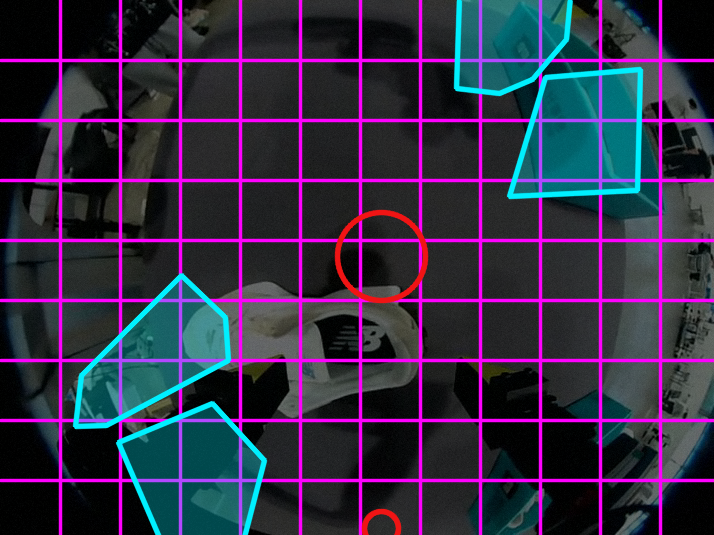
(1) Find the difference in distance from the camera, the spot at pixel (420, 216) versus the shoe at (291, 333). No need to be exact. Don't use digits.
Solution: nine centimetres
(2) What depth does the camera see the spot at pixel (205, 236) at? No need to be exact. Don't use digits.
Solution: twenty-six centimetres
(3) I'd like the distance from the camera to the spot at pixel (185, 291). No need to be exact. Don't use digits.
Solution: twenty-six centimetres
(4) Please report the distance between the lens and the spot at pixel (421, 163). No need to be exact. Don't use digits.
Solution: twenty-seven centimetres
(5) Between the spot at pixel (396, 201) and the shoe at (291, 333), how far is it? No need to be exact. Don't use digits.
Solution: nineteen centimetres
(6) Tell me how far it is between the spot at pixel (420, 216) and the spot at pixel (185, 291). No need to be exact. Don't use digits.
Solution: thirty-four centimetres
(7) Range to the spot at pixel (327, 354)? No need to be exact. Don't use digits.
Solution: twenty-four centimetres
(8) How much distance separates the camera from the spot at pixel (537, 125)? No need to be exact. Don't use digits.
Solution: twenty-three centimetres
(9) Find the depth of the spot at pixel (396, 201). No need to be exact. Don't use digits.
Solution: twenty-seven centimetres
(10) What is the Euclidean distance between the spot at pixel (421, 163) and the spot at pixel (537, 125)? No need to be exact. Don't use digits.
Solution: twenty-one centimetres
